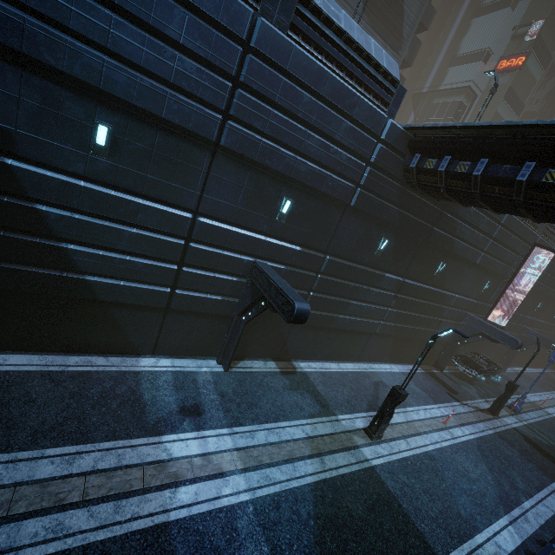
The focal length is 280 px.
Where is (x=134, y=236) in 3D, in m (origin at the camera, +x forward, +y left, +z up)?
(8.81, 4.53, 1.31)

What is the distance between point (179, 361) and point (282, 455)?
535 cm

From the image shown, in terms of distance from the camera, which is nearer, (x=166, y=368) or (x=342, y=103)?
(x=342, y=103)

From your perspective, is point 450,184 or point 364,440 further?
point 364,440

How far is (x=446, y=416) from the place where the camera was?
50.6ft

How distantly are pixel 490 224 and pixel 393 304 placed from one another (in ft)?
26.1

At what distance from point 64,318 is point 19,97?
6258 mm

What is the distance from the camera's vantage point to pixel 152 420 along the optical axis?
28.0 ft

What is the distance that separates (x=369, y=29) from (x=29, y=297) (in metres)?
25.9

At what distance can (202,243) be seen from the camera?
10.1 metres

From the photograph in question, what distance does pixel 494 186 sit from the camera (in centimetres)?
916

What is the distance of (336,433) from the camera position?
36.3 ft

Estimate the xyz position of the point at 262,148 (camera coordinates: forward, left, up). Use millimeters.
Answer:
(9344, 511, 4336)

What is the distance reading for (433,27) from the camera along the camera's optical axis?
4278cm

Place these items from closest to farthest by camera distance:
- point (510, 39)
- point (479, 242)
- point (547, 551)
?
point (547, 551) → point (479, 242) → point (510, 39)

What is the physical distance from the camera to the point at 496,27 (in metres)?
34.9

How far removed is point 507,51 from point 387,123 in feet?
140

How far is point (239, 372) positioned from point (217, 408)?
2.39 meters

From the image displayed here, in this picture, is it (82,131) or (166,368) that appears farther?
(166,368)

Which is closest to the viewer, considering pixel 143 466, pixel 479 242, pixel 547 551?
pixel 143 466

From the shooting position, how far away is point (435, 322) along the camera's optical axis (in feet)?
63.0

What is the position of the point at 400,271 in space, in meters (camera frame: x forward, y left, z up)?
(15.56, -6.88, 0.32)

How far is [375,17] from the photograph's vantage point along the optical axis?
64.7ft
